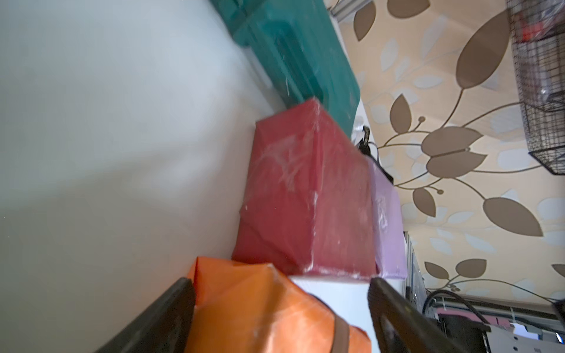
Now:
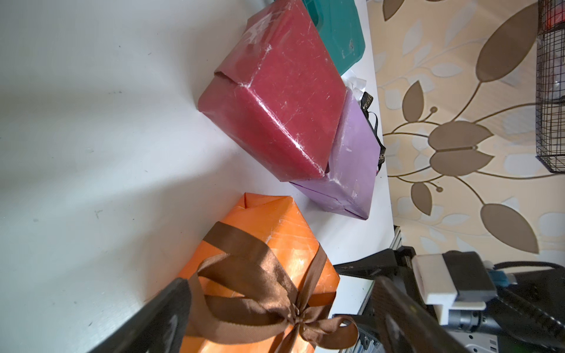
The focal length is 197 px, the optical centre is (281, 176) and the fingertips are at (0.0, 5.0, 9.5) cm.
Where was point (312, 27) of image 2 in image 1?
[336, 128]
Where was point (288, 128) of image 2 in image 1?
[346, 270]
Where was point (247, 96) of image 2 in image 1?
[312, 275]
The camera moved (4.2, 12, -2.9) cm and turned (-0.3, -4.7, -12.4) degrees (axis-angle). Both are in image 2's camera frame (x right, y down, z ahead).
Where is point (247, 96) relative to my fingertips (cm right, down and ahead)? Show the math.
Match in image 1: (312, 275)
Lens distortion: small
Without the rotation = (312, 275) rotated by (0.3, 4.7, 12.4) degrees = (306, 281)
Parallax in y = 281 - 96 = 185 px
Pixels from centre = 281 - 176 = 105 px
Depth = (focal length * move down - pixels from centre * move ahead) / parallax = (197 * 12 - 105 * (-2.9)) / 185 = (2364 - (-304.5)) / 185 = 2668.5 / 185 = 14.4 cm
Right of the camera ≈ -2.5 cm
Down from the camera ≈ -5.5 cm
From the fingertips = (right, down, depth) - fingertips = (-2.5, -5.5, 14.4) - (0.0, 5.0, 9.5) = (-2.5, -10.5, 4.9) cm
Between the fingers? no
